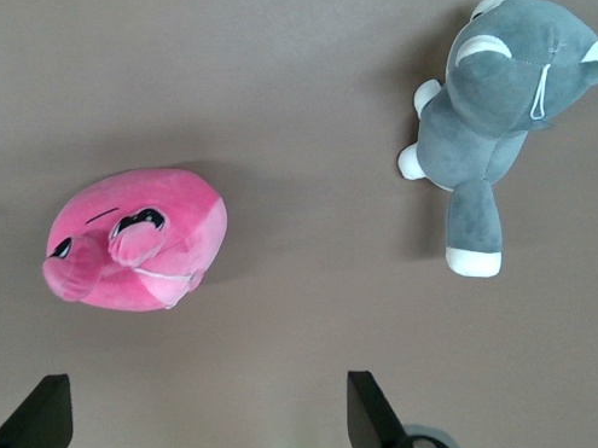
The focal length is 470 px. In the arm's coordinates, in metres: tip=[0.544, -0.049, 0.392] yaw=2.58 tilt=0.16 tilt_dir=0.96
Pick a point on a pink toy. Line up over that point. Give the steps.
Pink toy: pixel (134, 242)
Where the gripper would land: (230, 169)
Error right in the picture ≈ -0.072 m
Error up in the picture ≈ -0.021 m
Picture right, in the arm's axes = (cos(yaw), sin(yaw)) = (cos(2.58), sin(2.58)) = (-0.846, 0.533)
Picture up, in the arm's axes = (-sin(yaw), cos(yaw)) = (-0.533, -0.846)
Move = error right * picture right + error up * picture up = -0.072 * (-0.846, 0.533) + (-0.021) * (-0.533, -0.846) = (0.072, -0.021) m
Goal = tip + move = (0.544, -0.049) + (0.072, -0.021) = (0.616, -0.070) m
Distance to move = sqrt(0.072^2 + (-0.021)^2) = 0.075 m
Lined up before moving (within 0.02 m)? 0.075 >= 0.02, so no
